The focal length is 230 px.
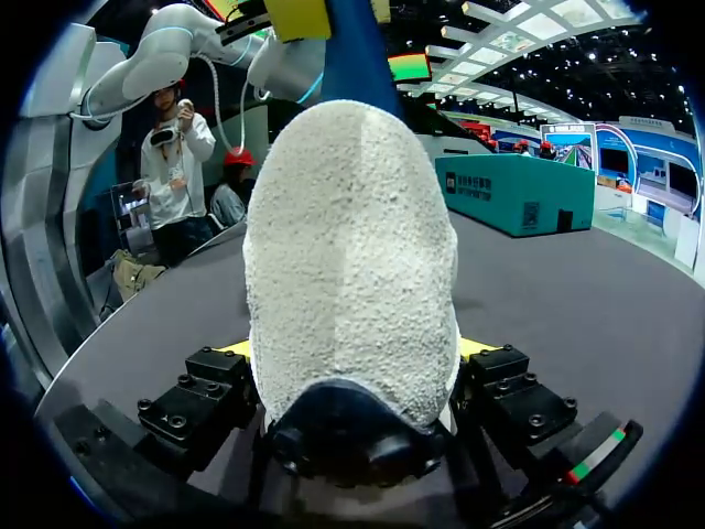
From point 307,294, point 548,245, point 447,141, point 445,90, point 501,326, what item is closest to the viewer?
point 307,294

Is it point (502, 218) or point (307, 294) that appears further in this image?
point (502, 218)

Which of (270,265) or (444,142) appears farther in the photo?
(444,142)

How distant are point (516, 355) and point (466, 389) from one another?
0.076 feet

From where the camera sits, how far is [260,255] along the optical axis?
0.062m

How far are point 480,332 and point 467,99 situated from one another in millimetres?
6640

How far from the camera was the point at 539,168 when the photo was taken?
0.940 feet

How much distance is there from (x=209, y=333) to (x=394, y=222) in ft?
0.635

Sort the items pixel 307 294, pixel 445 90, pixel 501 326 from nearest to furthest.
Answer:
pixel 307 294, pixel 501 326, pixel 445 90

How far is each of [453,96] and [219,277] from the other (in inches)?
256.33

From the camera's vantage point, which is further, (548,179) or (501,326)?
(548,179)

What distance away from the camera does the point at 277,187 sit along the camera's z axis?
6.1 cm

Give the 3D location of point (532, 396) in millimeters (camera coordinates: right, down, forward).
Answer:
(53, 43, 46)

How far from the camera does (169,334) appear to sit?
16.1 cm

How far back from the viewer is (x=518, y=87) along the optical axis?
4.093 meters

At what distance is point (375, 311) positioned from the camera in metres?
0.056

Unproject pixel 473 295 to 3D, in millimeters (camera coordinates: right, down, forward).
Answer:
(106, 39, 194)

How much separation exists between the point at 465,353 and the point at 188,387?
105 millimetres

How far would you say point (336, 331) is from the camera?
0.181ft

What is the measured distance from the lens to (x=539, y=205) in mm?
311

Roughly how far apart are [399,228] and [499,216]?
1.310 feet

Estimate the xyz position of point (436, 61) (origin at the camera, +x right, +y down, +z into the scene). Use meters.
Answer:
(2.082, -5.073, 4.342)

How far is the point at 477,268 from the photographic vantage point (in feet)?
0.807
